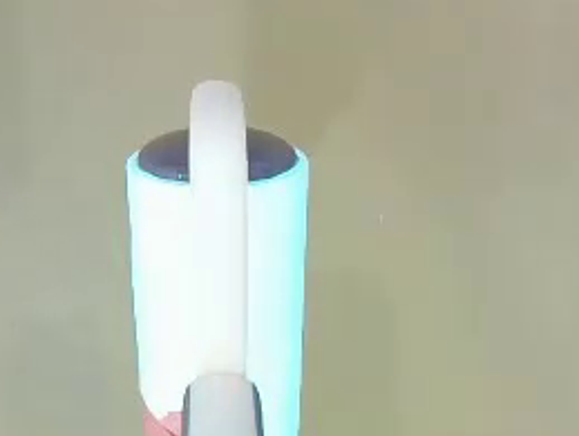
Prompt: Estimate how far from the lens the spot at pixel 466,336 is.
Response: 41 cm

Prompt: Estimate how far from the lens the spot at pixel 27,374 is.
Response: 40 cm

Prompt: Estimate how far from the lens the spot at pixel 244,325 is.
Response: 18 cm

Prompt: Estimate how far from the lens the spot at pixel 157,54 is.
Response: 36 cm

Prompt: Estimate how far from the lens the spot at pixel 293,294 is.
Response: 20 cm

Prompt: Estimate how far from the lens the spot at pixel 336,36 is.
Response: 36 cm

